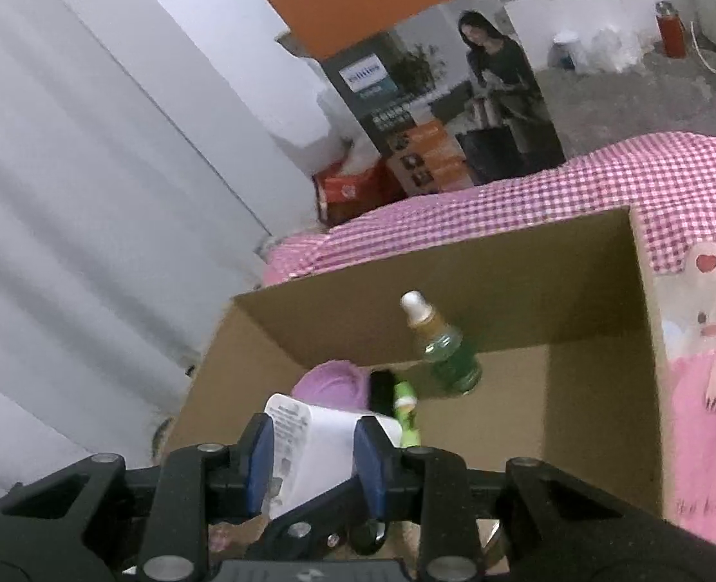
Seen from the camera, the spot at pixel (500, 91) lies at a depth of 1040 millimeters.
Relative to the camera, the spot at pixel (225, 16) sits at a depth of 1308 millimeters.
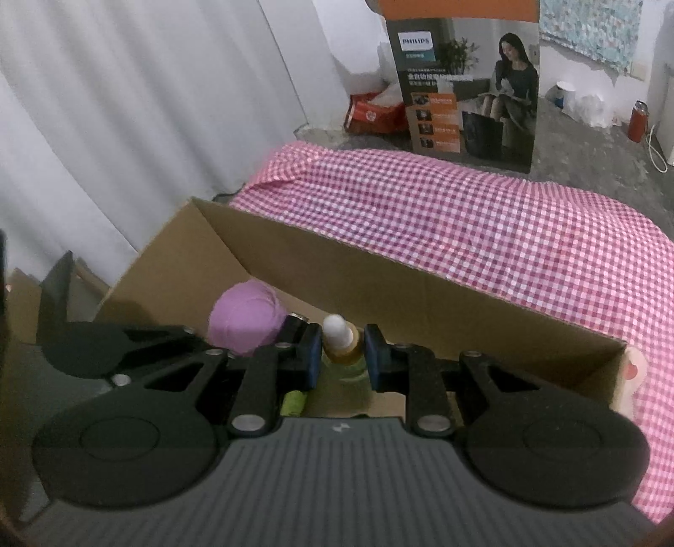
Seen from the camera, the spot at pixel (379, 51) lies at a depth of 1266 millimeters.
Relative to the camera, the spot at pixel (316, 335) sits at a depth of 114 millimeters.
